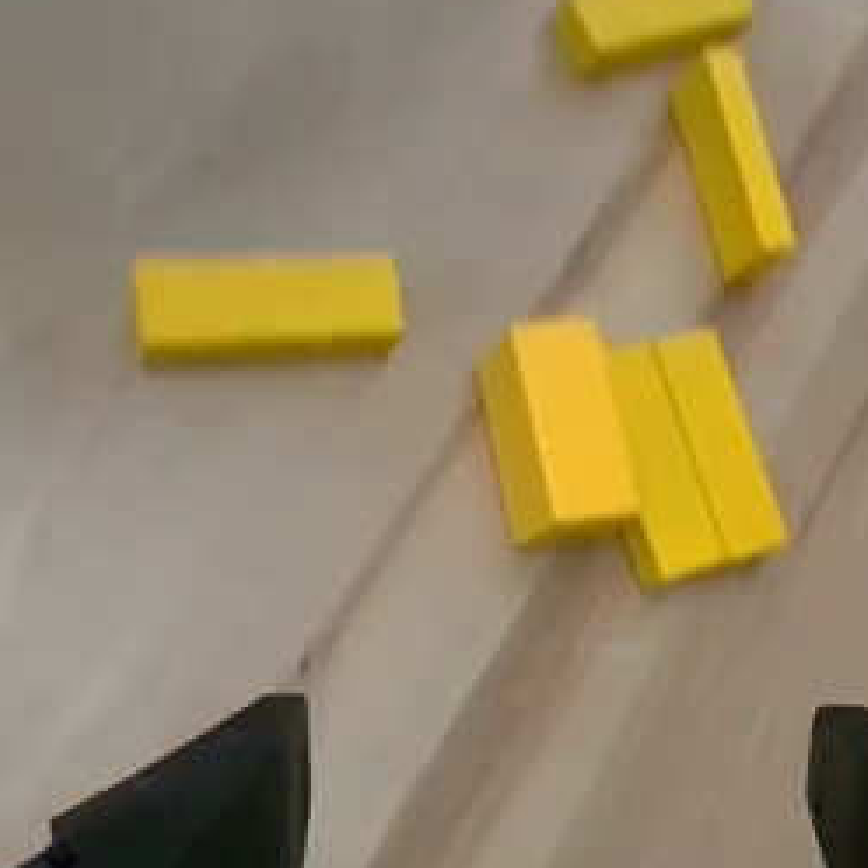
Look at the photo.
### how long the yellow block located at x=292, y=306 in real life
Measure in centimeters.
7.4 cm.

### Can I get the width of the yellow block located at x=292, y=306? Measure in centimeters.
2.8 cm.

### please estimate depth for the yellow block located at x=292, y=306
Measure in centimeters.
31.9 cm.

